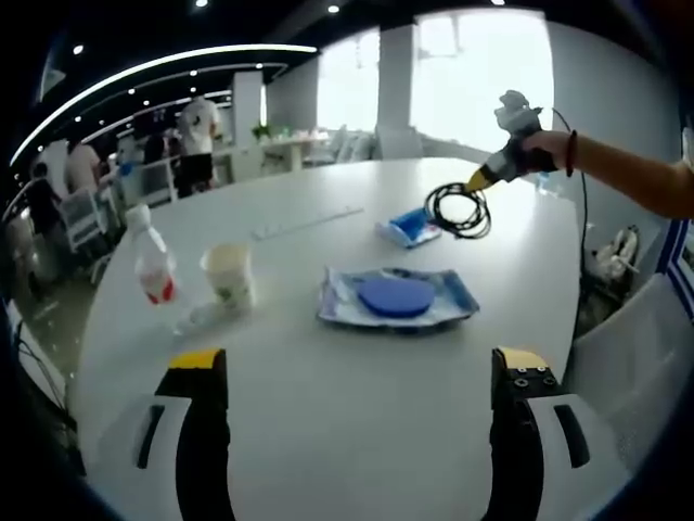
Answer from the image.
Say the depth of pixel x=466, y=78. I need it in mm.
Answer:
1715 mm
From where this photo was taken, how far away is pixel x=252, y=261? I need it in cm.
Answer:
38.7 cm
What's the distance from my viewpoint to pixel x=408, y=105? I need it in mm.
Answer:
2419 mm
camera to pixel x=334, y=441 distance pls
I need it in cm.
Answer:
15.3 cm
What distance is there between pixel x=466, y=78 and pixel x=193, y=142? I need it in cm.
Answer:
297.9 cm
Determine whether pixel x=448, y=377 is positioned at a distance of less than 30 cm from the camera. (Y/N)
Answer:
Y
